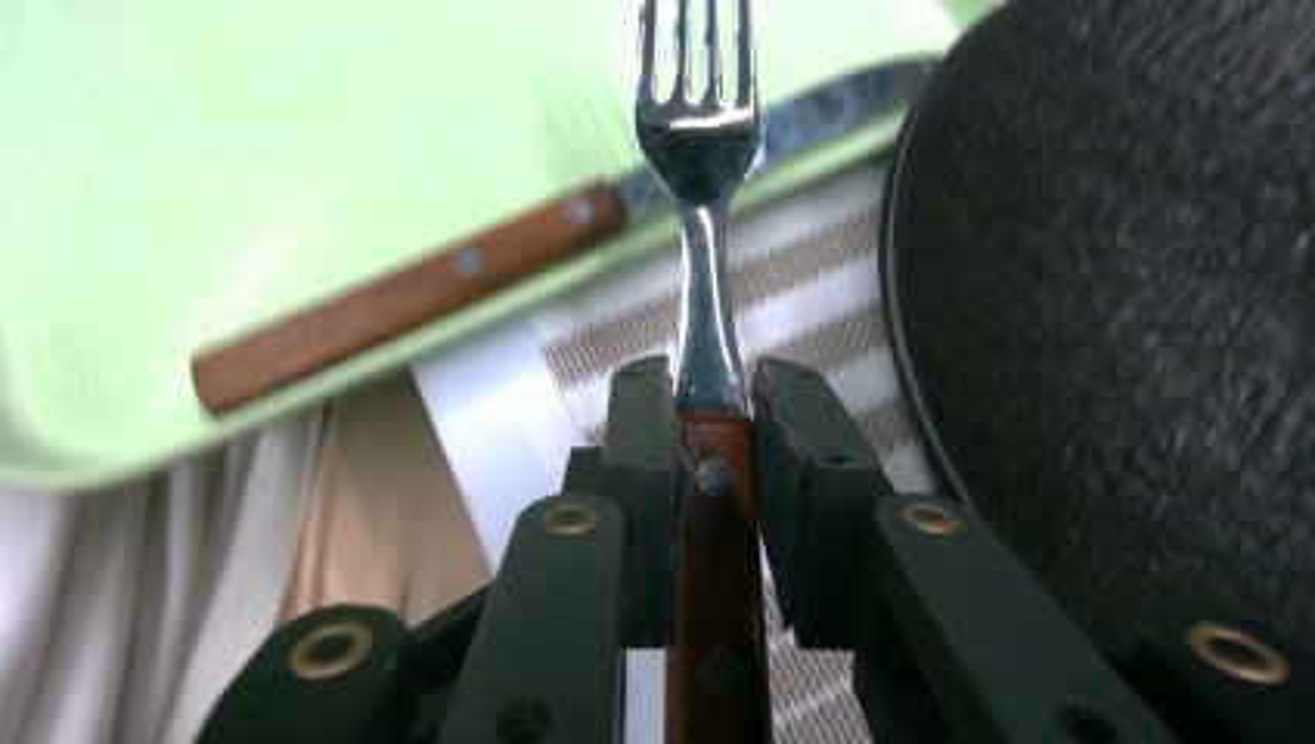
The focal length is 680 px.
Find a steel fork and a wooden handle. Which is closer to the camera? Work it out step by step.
Steel fork: at (696, 128), depth ≈ 11.2 cm
Wooden handle: at (476, 268), depth ≈ 14.7 cm
Depths: 11.2 < 14.7
Closer to the camera: steel fork
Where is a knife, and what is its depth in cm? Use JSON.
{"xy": [262, 361], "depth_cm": 14.0}
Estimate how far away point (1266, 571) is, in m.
0.135
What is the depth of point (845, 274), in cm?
16.5
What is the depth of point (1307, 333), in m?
0.155
